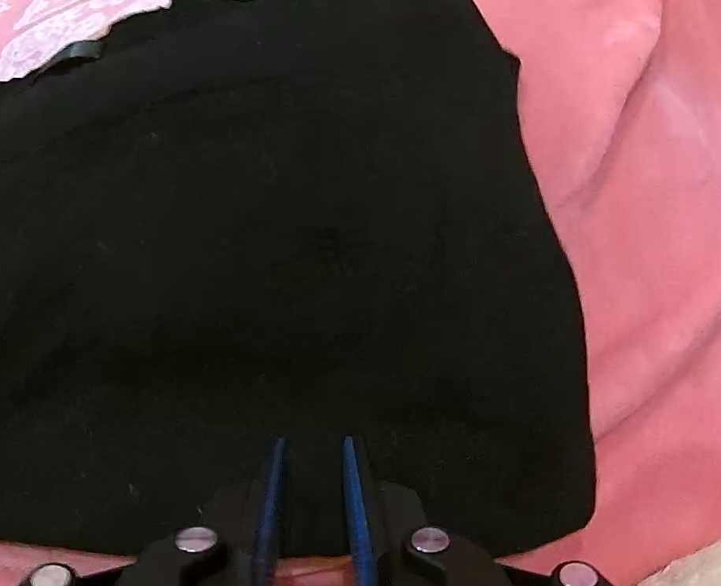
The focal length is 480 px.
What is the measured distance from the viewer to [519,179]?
183 millimetres

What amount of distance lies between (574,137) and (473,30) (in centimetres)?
7.5

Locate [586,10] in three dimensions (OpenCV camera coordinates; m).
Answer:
(0.145, -0.177, 0.243)

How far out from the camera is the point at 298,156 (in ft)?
0.58

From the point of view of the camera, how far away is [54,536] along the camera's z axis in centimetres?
13.9

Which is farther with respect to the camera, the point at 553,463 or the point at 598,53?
the point at 598,53

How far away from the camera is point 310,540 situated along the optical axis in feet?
0.45

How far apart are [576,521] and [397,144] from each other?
0.493 ft

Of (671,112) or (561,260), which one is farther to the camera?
(671,112)

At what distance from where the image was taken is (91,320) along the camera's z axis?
155 mm

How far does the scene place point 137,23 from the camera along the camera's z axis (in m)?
0.23

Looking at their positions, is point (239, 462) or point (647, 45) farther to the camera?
point (647, 45)

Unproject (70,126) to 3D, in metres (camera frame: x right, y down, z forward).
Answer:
(-0.133, -0.081, 0.189)

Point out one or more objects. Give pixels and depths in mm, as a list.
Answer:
- pink blanket [669, 205]: 189 mm
- black garment [198, 283]: 157 mm

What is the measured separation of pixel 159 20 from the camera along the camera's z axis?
224mm

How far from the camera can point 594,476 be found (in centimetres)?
14.5

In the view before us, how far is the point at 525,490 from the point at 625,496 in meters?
0.05

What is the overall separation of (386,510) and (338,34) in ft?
0.65
